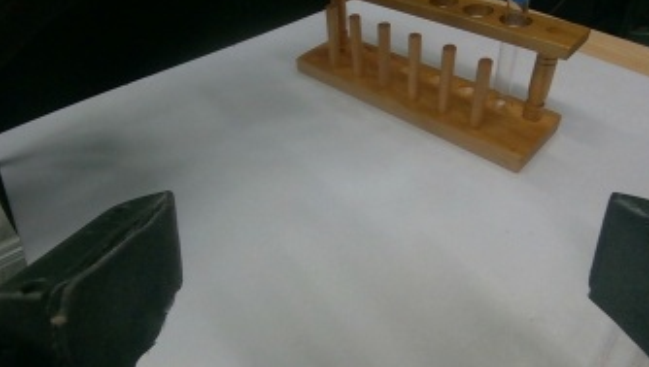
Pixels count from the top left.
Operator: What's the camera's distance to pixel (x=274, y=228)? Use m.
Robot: 0.290 metres
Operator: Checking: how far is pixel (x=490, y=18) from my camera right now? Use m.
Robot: 0.296 metres
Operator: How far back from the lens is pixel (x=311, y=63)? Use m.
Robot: 0.417 metres
